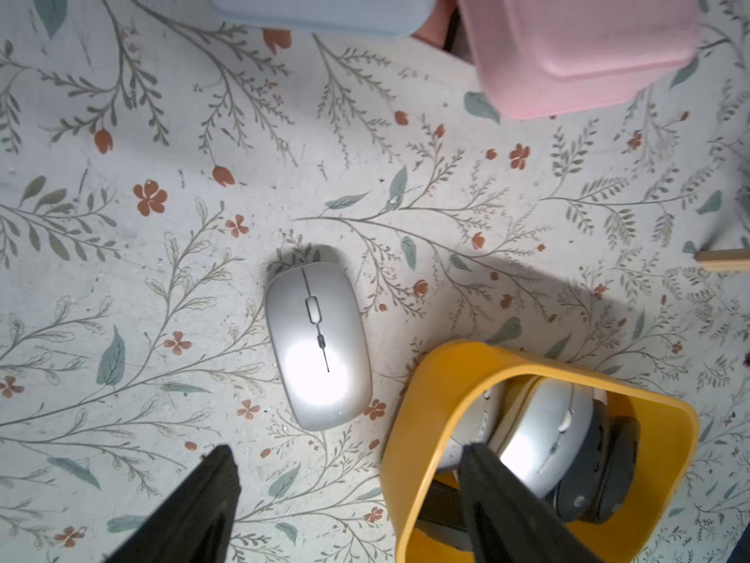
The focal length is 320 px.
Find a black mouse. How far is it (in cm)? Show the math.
Position in the image: (616, 479)
Edges: (599, 523), (632, 418)
Apparent span = sqrt((632 - 599)**2 + (523 - 418)**2) = 110 px
Physical span ~ 8.4 cm
Depth = focal length * physical span / apparent span = 320 * 8.4 / 110 = 24.4 cm
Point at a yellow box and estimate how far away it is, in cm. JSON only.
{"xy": [463, 368], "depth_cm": 19.3}
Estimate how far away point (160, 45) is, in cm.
15.3
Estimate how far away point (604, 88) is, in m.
0.126
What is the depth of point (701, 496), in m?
0.400
